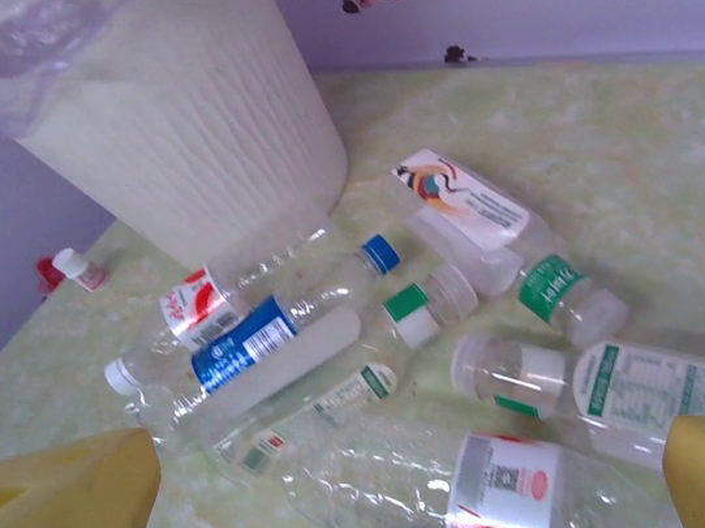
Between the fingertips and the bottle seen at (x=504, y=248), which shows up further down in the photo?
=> The fingertips.
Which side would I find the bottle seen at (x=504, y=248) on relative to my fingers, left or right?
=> Right.
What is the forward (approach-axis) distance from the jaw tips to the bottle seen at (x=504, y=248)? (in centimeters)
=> 24.0 cm.
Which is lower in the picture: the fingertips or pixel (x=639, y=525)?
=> Pixel (x=639, y=525).
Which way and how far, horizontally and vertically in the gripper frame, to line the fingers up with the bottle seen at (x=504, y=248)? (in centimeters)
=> Right 6.8 cm; down 6.9 cm.
